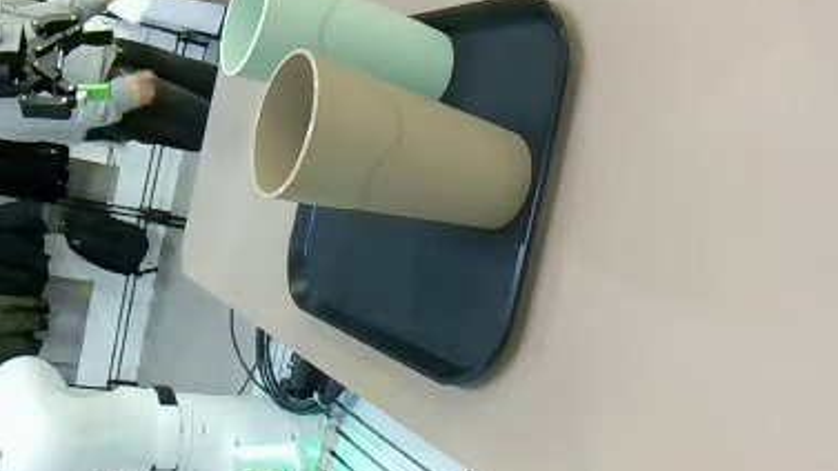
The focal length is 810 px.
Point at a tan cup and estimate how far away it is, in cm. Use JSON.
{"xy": [350, 141], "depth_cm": 42.3}
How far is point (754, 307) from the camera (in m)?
0.337
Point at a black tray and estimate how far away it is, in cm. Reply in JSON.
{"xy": [423, 289], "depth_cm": 58.5}
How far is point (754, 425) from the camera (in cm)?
32.8
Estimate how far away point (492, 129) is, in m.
0.486
